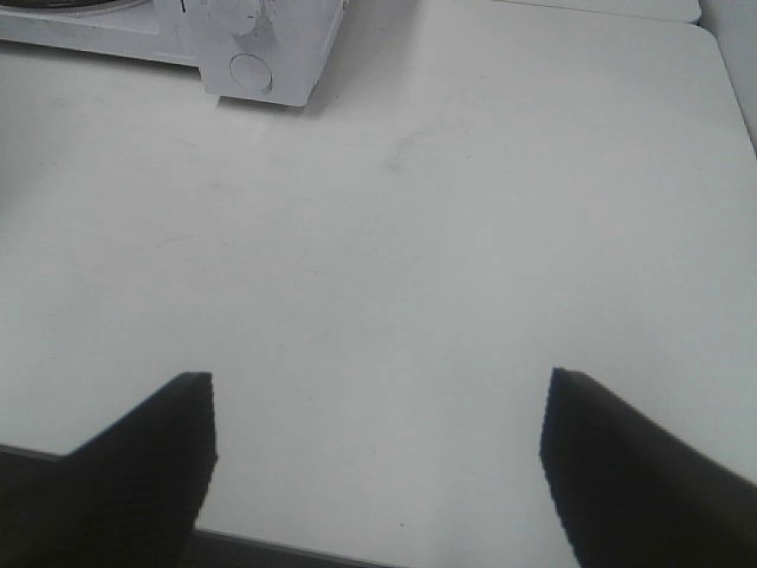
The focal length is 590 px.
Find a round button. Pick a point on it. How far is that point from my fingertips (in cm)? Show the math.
Where the fingertips would meet: pixel (379, 413), depth ~ 12.0 cm
Round button: pixel (251, 71), depth ~ 50.5 cm
Ahead = object depth - fingertip depth = 50.5 - 12.0 = 38.5 cm
Right of the fingertips ~ -10.8 cm
Down from the fingertips ~ -19.2 cm
Total distance = sqrt(ahead**2 + right**2 + down**2) = sqrt(38.5**2 + (-10.8)**2 + (-19.2)**2) = 44.4 cm
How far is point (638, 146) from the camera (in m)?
0.54
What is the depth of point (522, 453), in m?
0.36
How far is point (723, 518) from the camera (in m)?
0.07
